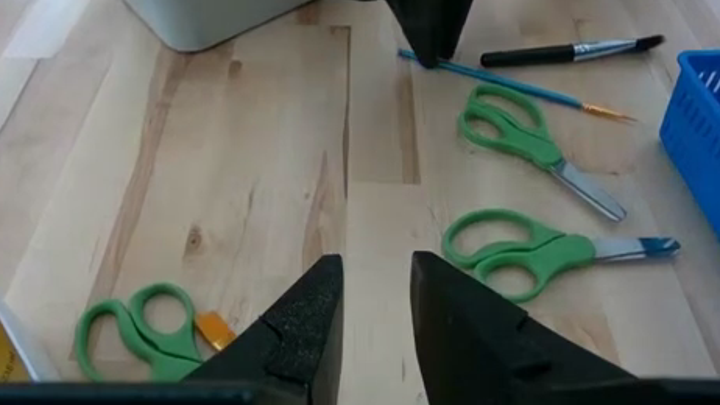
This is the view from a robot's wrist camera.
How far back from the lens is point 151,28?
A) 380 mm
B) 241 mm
A

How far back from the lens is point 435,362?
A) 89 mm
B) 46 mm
A

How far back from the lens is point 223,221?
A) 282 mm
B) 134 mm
A

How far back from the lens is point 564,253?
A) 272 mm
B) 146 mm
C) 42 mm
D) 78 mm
A

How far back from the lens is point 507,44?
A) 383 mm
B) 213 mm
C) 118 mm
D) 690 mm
A

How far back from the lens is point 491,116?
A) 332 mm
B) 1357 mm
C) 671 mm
A

